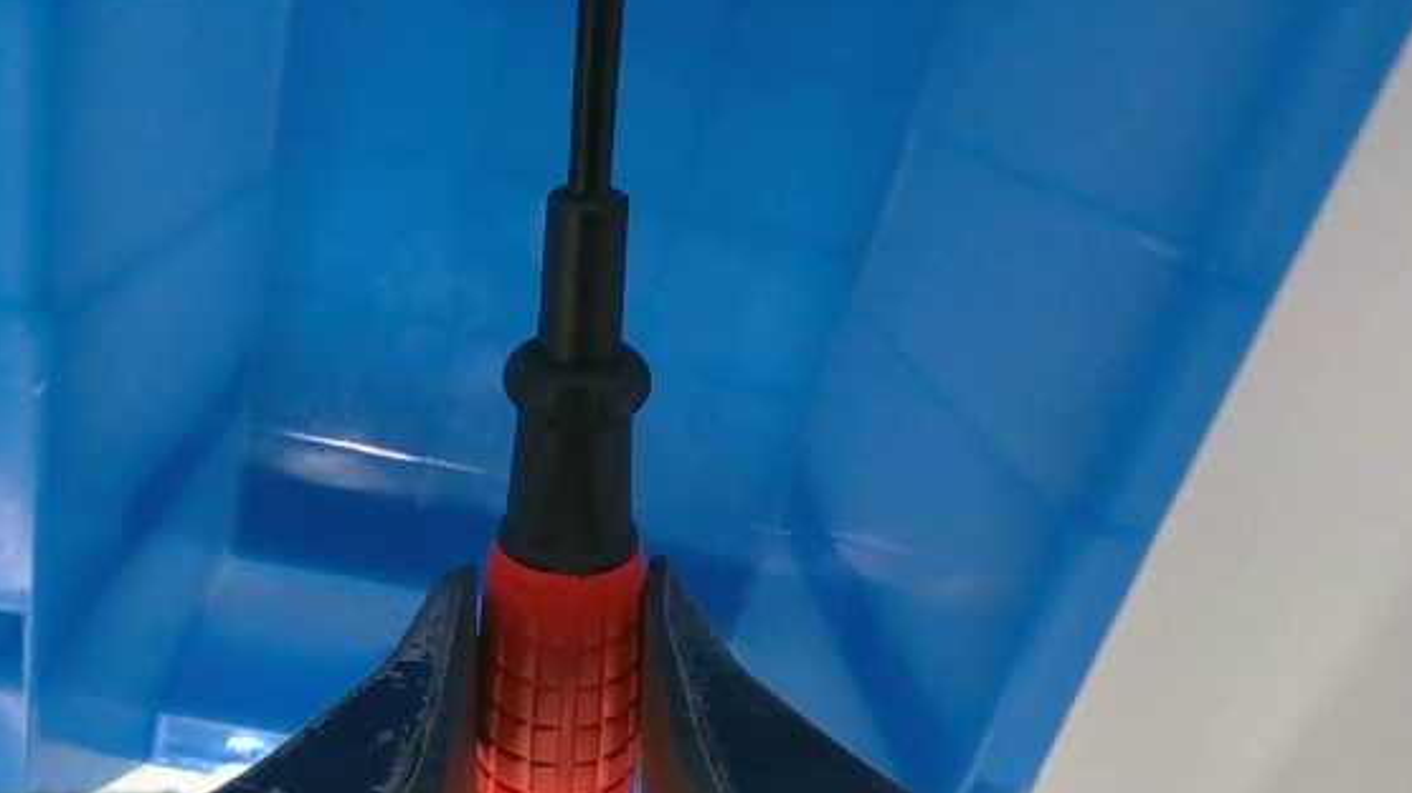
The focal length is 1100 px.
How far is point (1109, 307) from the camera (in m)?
0.15
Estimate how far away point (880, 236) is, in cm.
23.5
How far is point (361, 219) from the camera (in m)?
0.23
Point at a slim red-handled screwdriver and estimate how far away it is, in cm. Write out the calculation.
Position in the image: (564, 573)
Edge pixels: (506, 382), (648, 387)
Apparent span = √((648 − 506)² + (387 − 382)²) = 142 px
Physical span ≈ 1.5 cm
Depth = focal length × physical span ÷ apparent span = 1100 × 1.5 ÷ 142 = 11.6 cm
